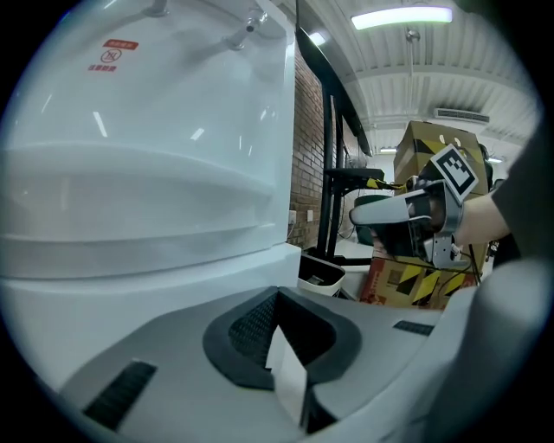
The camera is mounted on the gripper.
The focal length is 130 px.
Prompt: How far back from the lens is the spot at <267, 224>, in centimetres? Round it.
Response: 12cm, roughly.

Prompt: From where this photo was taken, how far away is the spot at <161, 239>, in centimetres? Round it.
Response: Somewhere near 6cm.

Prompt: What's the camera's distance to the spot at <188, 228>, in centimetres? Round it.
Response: The camera is 7cm from the spot at <188, 228>.

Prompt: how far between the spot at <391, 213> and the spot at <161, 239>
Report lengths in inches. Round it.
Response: Just about 9in.

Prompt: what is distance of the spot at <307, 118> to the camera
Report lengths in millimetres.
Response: Close to 936mm.

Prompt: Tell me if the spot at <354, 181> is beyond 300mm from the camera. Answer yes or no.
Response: Yes.

